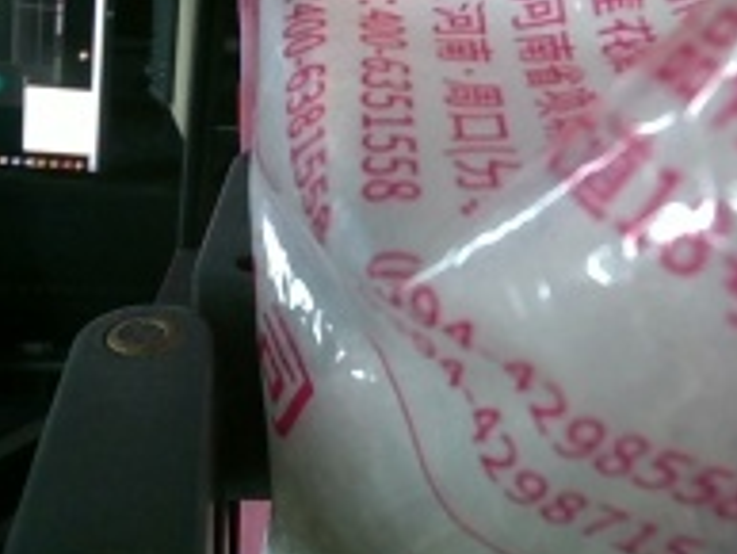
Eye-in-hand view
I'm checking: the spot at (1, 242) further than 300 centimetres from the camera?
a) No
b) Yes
a)
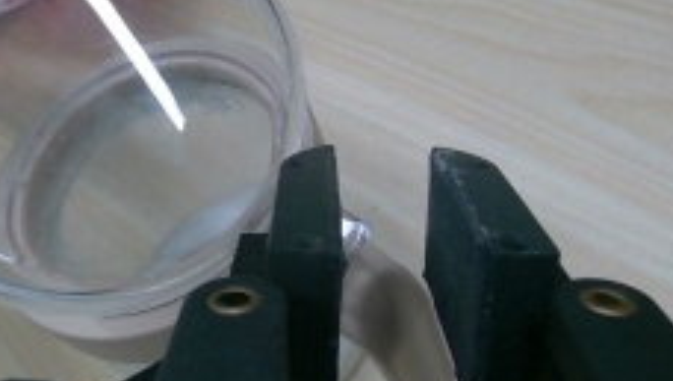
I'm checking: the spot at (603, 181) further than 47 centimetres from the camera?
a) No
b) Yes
a)
